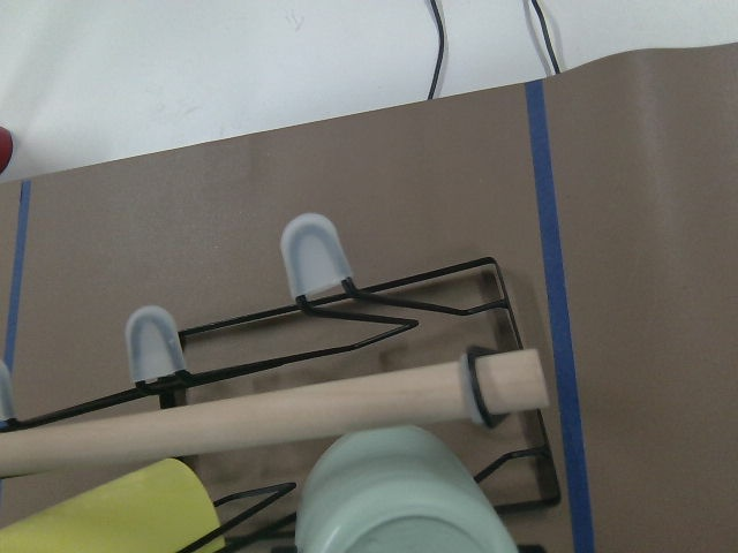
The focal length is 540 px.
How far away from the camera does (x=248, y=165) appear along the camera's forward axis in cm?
37.6

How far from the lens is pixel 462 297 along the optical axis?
0.310 meters

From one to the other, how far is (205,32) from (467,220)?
391mm

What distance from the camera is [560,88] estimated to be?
12.40 inches

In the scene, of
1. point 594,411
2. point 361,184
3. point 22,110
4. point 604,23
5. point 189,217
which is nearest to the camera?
point 594,411

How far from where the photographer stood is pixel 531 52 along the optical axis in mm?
437

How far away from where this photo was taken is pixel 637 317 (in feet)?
0.917

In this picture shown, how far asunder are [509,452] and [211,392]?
189mm

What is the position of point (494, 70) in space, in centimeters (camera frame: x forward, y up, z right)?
(44.4, 17.3, 10.4)

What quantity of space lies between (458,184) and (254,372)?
0.570 feet

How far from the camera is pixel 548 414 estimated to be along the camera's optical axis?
284 mm

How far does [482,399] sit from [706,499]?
20.6 centimetres

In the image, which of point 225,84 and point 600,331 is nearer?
point 600,331

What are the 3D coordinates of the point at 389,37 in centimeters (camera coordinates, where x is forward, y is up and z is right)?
(48.2, 21.8, 1.8)

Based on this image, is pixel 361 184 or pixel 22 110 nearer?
pixel 361 184

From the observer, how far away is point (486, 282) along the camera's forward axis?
1.008ft

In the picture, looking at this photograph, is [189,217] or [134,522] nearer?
[134,522]

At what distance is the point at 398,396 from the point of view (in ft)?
0.423

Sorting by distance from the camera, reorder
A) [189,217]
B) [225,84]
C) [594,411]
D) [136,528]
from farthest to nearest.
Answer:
[225,84]
[189,217]
[594,411]
[136,528]

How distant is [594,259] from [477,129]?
105 mm

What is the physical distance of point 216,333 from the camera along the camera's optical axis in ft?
1.172

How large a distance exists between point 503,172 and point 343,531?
230 mm

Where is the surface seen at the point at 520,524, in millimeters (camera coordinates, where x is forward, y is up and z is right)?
(279, -128, 79)
